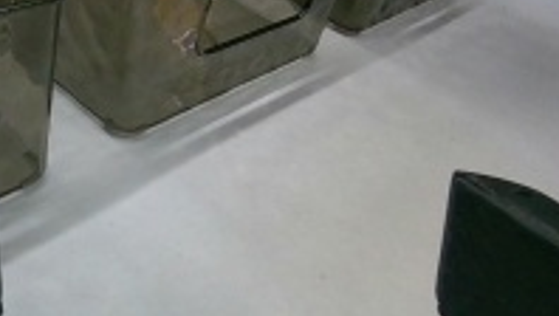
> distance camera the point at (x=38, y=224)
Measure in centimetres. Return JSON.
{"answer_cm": 20.2}
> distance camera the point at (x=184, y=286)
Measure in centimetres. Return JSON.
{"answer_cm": 20.2}
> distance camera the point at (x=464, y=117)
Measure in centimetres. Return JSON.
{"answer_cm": 34.7}
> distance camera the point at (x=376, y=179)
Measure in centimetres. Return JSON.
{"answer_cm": 28.1}
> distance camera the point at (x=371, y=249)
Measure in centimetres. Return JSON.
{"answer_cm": 24.4}
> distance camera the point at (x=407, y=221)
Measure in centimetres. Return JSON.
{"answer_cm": 26.4}
